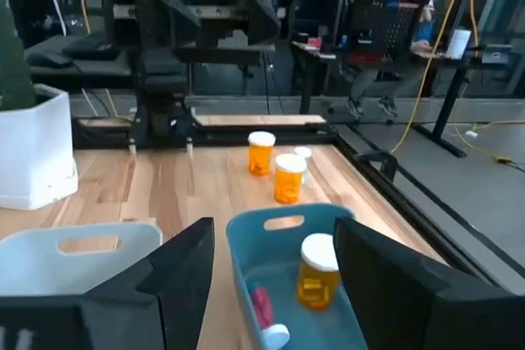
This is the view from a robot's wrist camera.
how far do I still have to push forward to be even with the teal bin at (273, 228)
Options: 20.9 cm | 12.5 cm
Answer:
20.9 cm
How far must I push the gripper forward so the fingertips line up with the white cap at (273, 335)?
Options: 1.6 cm | 3.3 cm | 6.6 cm
Answer:
6.6 cm
